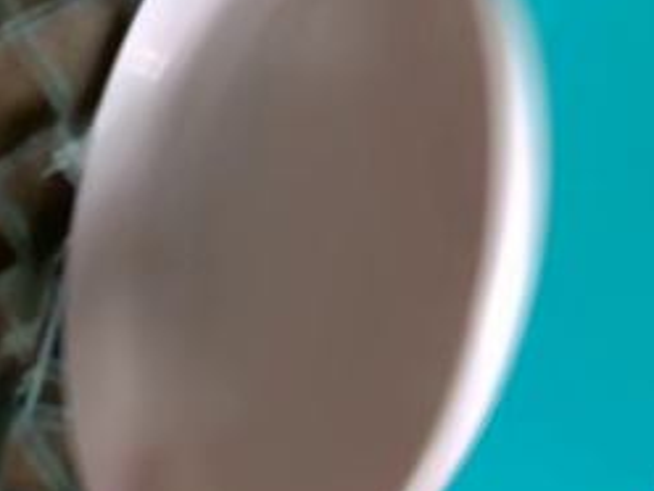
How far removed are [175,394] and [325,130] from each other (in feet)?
0.284

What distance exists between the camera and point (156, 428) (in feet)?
0.773

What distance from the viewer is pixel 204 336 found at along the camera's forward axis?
23.6cm

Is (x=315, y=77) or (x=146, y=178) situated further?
(x=146, y=178)

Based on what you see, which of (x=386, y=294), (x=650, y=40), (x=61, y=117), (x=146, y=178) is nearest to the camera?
(x=386, y=294)

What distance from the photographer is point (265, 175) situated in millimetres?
225

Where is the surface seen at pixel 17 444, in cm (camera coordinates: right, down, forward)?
(-11.8, 7.6, 32.1)

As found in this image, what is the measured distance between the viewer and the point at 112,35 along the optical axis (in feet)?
0.971

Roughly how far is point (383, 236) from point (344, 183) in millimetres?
23

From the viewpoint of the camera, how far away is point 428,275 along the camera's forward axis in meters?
0.156

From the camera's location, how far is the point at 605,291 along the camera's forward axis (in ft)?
1.252

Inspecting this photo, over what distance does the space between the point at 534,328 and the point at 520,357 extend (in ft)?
0.045

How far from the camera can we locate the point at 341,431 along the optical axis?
0.562ft

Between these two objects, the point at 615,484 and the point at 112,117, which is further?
the point at 615,484

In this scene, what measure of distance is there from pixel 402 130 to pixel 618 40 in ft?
0.702

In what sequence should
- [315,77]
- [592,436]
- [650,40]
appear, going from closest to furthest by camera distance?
[315,77]
[650,40]
[592,436]

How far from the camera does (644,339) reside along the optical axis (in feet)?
1.290

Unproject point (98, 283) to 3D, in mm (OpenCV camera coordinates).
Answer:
(-74, 12, 272)

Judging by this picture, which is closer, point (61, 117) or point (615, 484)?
point (61, 117)

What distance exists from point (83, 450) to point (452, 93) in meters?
0.158

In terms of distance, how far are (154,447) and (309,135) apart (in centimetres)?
9.5

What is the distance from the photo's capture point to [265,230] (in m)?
0.222

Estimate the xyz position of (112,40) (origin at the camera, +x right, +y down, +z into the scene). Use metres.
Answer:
(-0.077, -0.073, 0.296)
